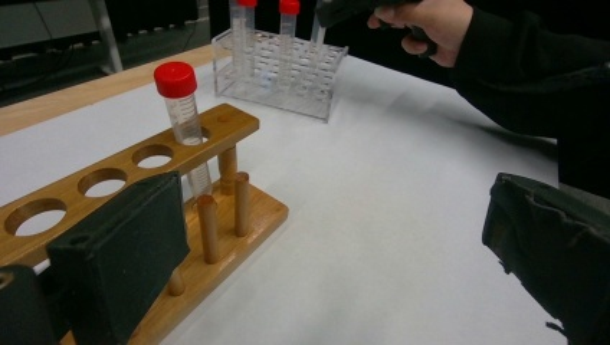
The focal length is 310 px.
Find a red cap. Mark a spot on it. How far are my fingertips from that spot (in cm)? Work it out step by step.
Where the fingertips would meet: pixel (331, 193), depth ≈ 11.4 cm
Red cap: pixel (174, 74), depth ≈ 16.4 cm
Ahead = object depth - fingertip depth = 16.4 - 11.4 = 5.0 cm
Right of the fingertips ≈ -7.8 cm
Down from the fingertips ≈ -6.0 cm
Total distance = sqrt(ahead^2 + right^2 + down^2) = sqrt(5.0^2 + (-7.8)^2 + (-6.0)^2) = 11.0 cm
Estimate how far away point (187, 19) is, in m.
2.408
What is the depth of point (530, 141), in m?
0.418
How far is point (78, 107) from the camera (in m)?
0.396
